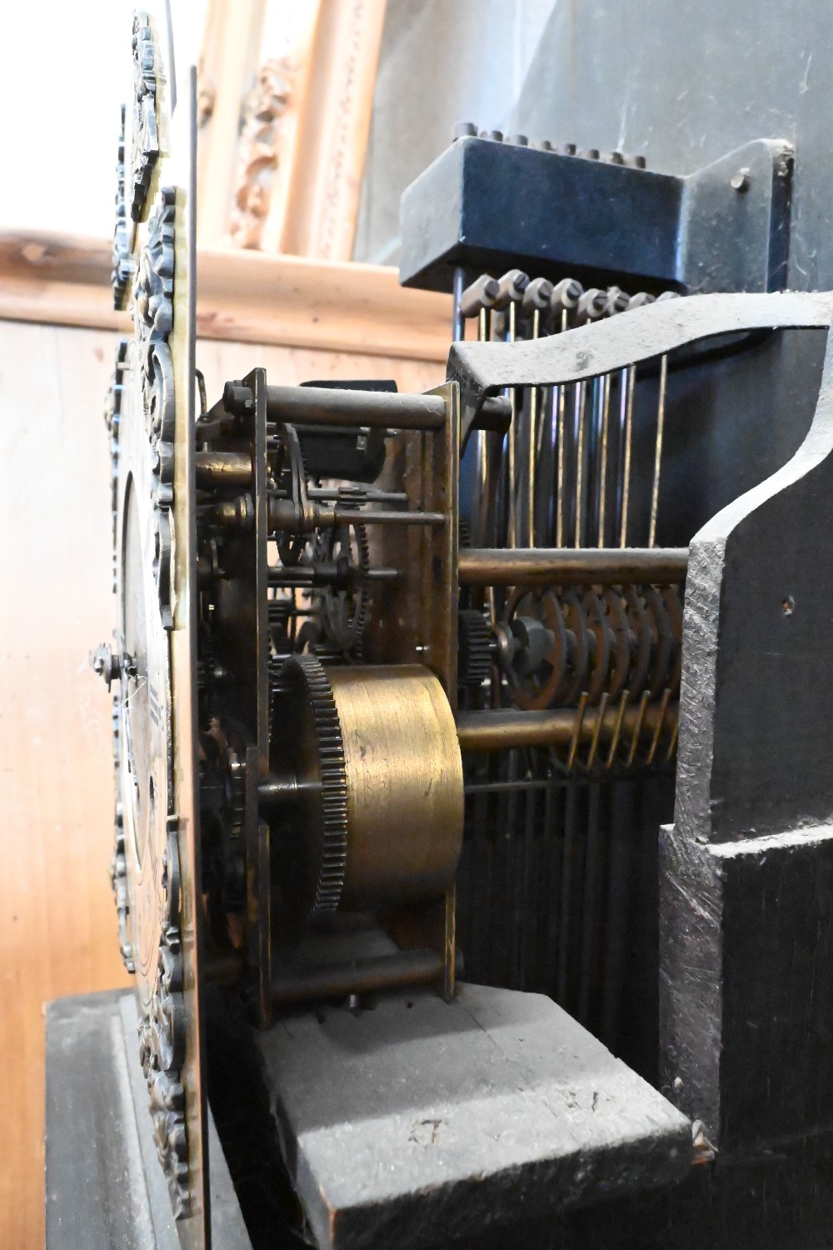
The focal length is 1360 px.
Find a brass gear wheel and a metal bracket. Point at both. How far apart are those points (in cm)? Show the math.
Brass gear wheel: pixel (315, 790), depth ≈ 38.3 cm
Metal bracket: pixel (598, 219), depth ≈ 52.7 cm
Difference across the image ≈ 22.6 cm
Depth difference = 52.7 − 38.3 = 14.4 cm
Total distance = √(difference across the image² + depth difference²) = √(22.6² + 14.4²) = 26.8 cm
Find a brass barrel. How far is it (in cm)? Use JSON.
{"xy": [397, 782], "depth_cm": 38.5}
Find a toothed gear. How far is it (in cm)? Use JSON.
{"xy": [326, 772], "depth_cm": 37.8}
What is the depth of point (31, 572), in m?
0.674
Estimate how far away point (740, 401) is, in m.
0.495
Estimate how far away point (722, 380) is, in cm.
50.4
